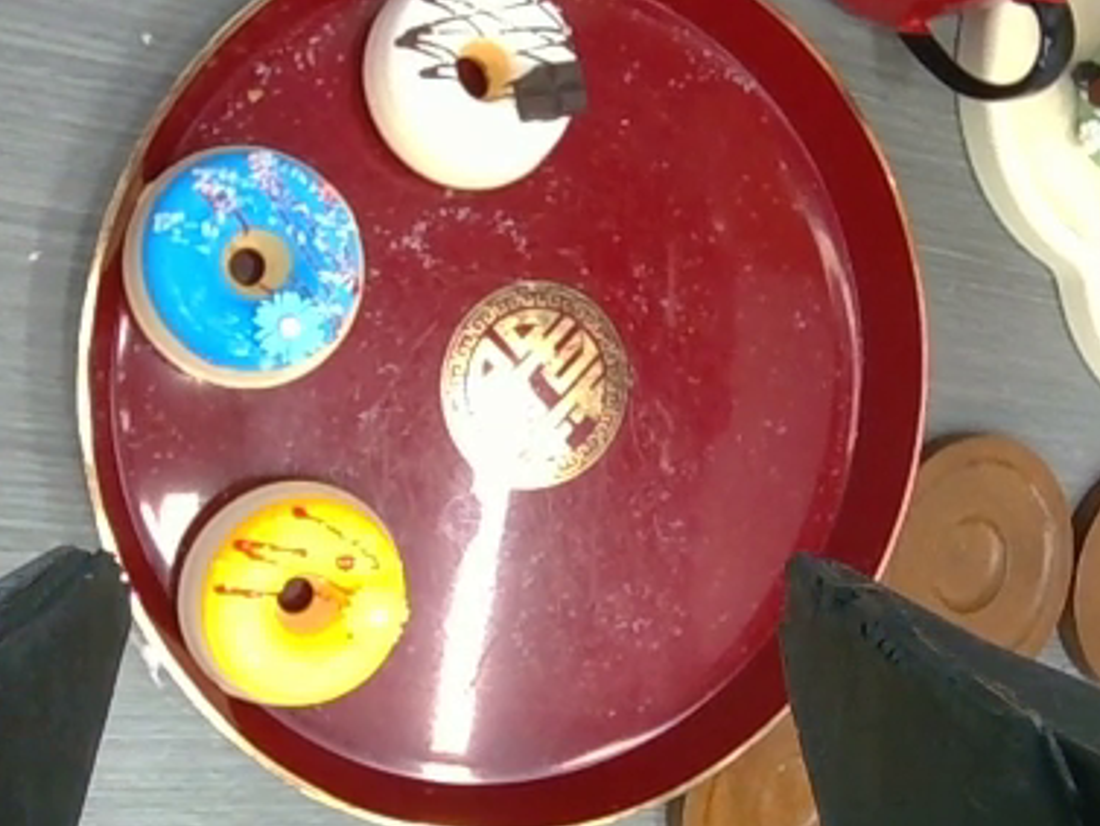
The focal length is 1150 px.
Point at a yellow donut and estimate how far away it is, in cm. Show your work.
Pixel: (290, 579)
Edge pixels: (179, 593), (404, 593)
Size in the image = 404 - 179 = 225 px
Real size ~ 6.6 cm
Depth = focal length * real size / size in the image = 1150 * 6.6 / 225 = 33.7 cm
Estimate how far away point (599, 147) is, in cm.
39.3
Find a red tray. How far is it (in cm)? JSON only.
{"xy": [582, 666], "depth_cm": 40.9}
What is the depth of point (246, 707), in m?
0.357
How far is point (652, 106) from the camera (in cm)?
39.9
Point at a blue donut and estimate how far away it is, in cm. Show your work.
Pixel: (258, 208)
Edge pixels: (126, 265), (363, 265)
Size in the image = 363 - 126 = 237 px
Real size ~ 6.6 cm
Depth = focal length * real size / size in the image = 1150 * 6.6 / 237 = 32.0 cm
